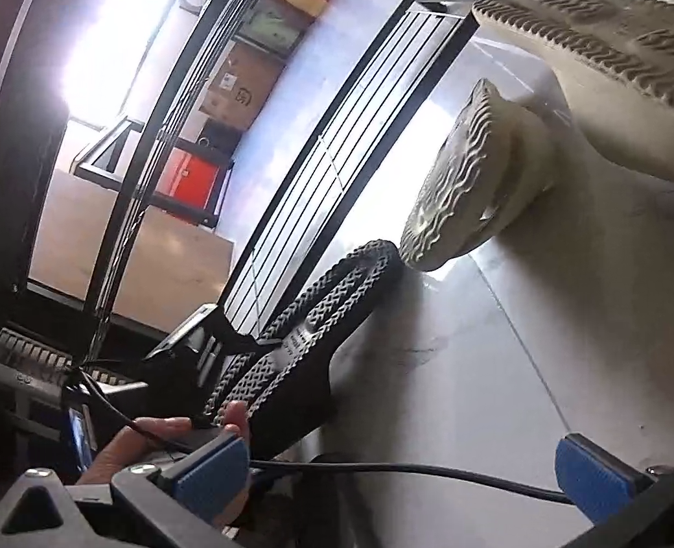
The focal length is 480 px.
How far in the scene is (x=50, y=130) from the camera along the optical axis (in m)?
0.640

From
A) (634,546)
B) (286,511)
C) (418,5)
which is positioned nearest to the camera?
(634,546)

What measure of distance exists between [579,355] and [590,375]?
1.4cm

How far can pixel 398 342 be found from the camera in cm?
41.1

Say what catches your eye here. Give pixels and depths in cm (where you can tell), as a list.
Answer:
- tiled floor (628, 356): 20.6 cm
- shoe rack (336, 161): 80.0 cm
- black shoe (310, 330): 44.2 cm
- black cable (442, 472)

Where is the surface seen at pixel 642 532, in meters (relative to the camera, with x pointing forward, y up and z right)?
(0.057, -0.040, 0.047)

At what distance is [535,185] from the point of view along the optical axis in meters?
0.288

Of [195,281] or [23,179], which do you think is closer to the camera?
[23,179]

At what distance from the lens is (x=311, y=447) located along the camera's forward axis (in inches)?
18.62

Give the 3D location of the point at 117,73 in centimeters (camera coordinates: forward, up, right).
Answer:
(289.9, 138.7, -152.2)

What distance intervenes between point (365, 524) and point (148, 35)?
11.008ft

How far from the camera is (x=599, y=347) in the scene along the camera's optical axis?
8.82 inches

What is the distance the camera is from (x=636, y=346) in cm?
20.3

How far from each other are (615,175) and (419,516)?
256 millimetres

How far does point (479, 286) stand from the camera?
0.341m

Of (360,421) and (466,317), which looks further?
(360,421)

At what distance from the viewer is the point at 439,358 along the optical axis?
0.349 meters

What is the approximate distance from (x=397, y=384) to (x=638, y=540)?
33.2cm
